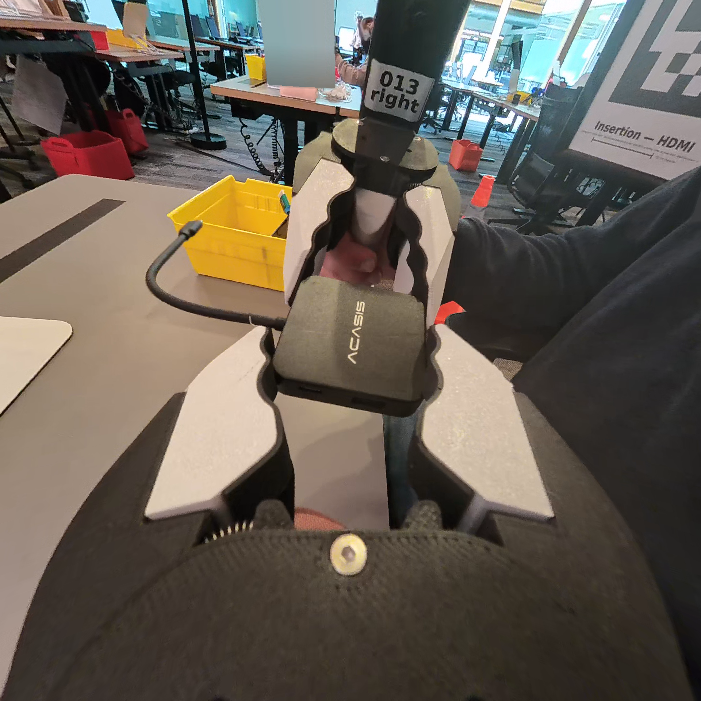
Looking at the spot at pixel (313, 433) and the black switch box at (341, 341), the one further back is the spot at pixel (313, 433).
Between the spot at pixel (590, 12) and the spot at pixel (650, 470), the one that comes first in depth is the spot at pixel (650, 470).
Of the spot at pixel (340, 352) and the spot at pixel (141, 575), the one nearer the lens is the spot at pixel (141, 575).
The picture puts the spot at pixel (65, 421) at a depth of 312 mm.
The distance from the camera to the spot at pixel (187, 380) is 365 mm.
